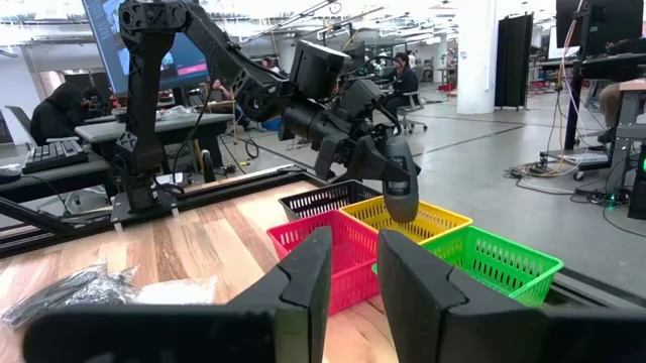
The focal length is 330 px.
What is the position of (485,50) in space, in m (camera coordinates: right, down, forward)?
(2.295, -1.889, 4.653)

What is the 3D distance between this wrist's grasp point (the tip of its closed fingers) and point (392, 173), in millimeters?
318

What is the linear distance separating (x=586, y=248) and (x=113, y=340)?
2.479 meters

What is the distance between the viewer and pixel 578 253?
6.167ft

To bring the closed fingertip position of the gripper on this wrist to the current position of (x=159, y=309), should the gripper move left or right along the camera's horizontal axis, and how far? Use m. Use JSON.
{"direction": "left", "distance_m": 0.029}

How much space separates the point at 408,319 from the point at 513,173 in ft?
11.615

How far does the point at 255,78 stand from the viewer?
18.63 inches

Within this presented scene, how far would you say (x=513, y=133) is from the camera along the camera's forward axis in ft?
14.601

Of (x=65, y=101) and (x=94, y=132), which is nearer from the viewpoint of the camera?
(x=94, y=132)

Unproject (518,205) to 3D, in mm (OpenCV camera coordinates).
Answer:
(1498, 176, 2517)

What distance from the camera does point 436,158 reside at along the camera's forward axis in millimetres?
3818

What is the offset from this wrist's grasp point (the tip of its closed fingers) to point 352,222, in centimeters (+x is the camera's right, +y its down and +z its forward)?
(2.8, 3.6, 33.9)

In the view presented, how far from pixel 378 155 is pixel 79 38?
16.870ft

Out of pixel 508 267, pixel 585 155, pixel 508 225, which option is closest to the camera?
pixel 508 267

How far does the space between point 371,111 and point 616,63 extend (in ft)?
9.807

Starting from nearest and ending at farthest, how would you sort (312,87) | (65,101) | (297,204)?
(312,87), (297,204), (65,101)

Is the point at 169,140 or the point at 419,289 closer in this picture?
the point at 419,289

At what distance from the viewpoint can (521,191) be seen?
2754 mm

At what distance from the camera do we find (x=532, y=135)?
4.229 metres

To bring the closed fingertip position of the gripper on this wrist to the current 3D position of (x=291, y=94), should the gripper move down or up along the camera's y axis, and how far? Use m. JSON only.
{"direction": "up", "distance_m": 0.145}

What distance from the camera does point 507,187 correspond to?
2.869 m

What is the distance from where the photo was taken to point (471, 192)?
282.0 cm

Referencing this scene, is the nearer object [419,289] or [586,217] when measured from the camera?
[419,289]

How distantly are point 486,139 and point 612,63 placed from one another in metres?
1.922

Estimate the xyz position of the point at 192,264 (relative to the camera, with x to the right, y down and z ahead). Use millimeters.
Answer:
(-201, 124, 492)

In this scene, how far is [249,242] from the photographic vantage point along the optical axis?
0.542 meters

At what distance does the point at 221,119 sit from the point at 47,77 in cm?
435.2
